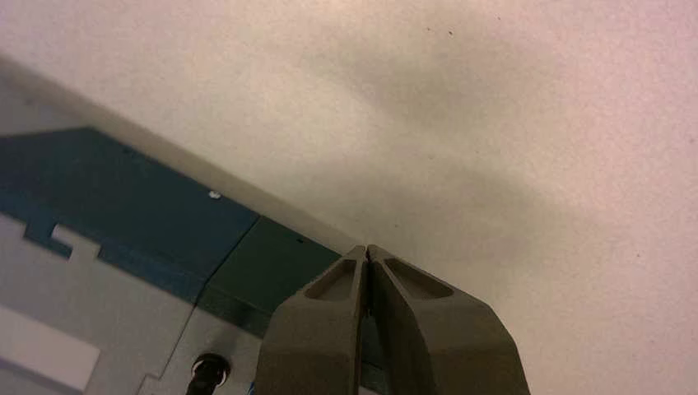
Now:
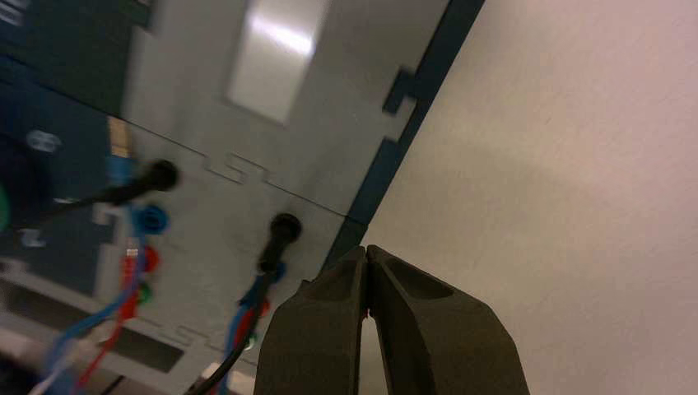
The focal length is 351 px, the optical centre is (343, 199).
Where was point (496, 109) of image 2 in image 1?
hidden
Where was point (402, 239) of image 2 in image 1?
out of view
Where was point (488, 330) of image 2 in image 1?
on the gripper
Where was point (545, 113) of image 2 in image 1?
hidden
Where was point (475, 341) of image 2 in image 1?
on the gripper
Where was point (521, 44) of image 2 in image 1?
hidden
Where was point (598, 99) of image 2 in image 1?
hidden
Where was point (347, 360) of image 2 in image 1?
on the gripper
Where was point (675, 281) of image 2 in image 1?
out of view
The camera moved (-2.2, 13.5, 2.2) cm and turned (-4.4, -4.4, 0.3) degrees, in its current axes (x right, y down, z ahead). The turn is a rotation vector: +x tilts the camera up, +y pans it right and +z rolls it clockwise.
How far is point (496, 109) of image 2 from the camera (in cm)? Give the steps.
Match in image 1: hidden, so can't triangulate
Estimated depth ≈ 20.3 cm
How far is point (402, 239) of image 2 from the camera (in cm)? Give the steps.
Match in image 1: out of view, so can't triangulate
Estimated depth ≈ 24.1 cm
